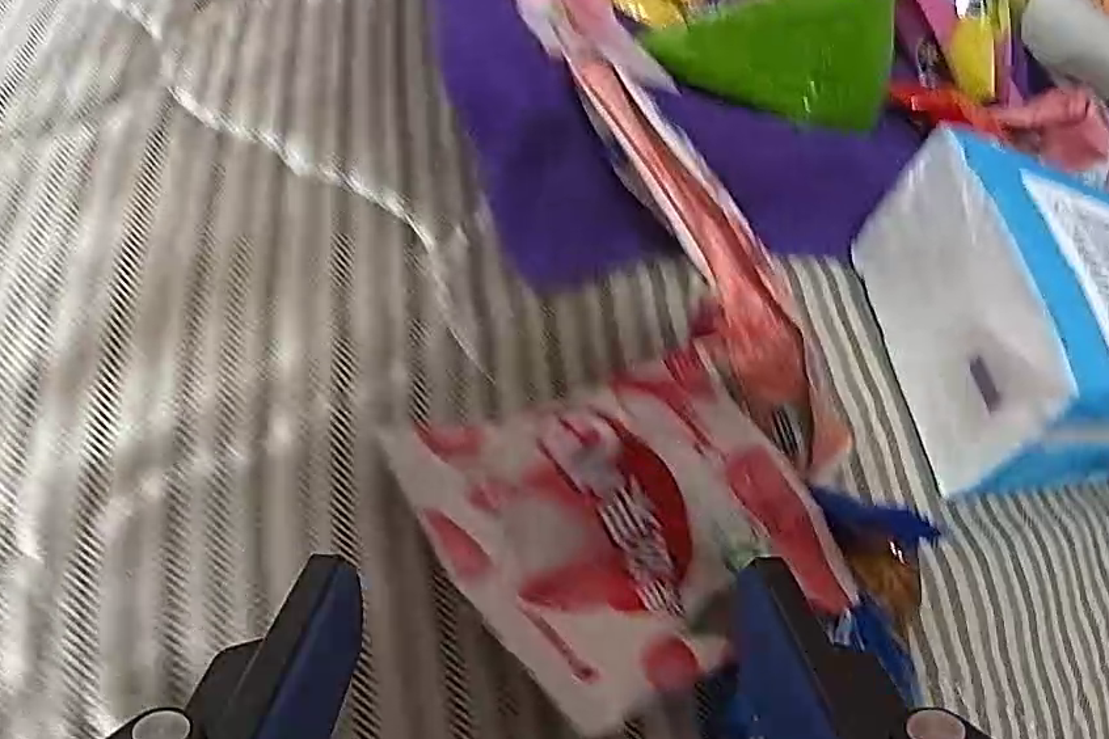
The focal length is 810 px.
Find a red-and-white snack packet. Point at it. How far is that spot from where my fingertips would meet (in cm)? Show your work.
Where the fingertips would meet: pixel (546, 577), depth ~ 13.1 cm
Red-and-white snack packet: pixel (594, 524), depth ~ 14.2 cm
Ahead = object depth - fingertip depth = 14.2 - 13.1 = 1.1 cm
Right of the fingertips ~ 0.9 cm
Down from the fingertips ~ -0.7 cm
Distance = sqrt(ahead**2 + right**2 + down**2) = sqrt(1.1**2 + 0.9**2 + (-0.7)**2) = 1.6 cm
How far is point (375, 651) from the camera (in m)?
0.132
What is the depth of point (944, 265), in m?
0.201
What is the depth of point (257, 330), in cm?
15.8
